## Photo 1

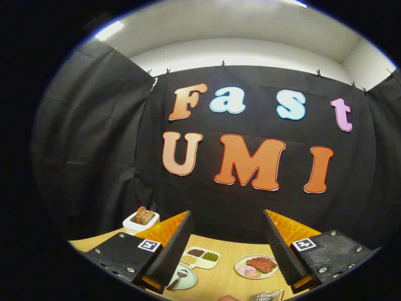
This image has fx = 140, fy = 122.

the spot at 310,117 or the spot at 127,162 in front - the spot at 310,117
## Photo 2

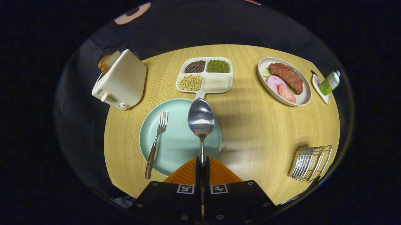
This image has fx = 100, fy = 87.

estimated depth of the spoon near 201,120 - 15.4 centimeters
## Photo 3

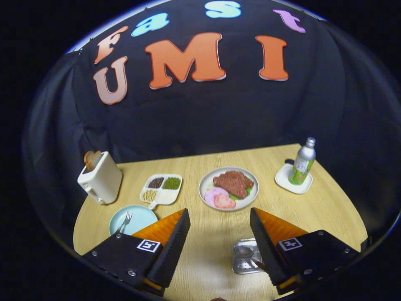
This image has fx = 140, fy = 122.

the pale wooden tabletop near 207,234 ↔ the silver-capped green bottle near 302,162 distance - 37.6 centimeters
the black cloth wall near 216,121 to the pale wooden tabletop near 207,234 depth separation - 34.7 centimeters
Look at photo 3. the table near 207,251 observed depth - 26.4 centimeters
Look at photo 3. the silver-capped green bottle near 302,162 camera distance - 33.5 centimeters
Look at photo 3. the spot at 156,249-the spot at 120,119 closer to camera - the spot at 156,249
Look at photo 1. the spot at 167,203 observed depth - 90.9 centimeters
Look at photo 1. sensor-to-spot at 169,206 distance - 89.9 centimeters
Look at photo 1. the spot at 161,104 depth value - 104.6 centimeters
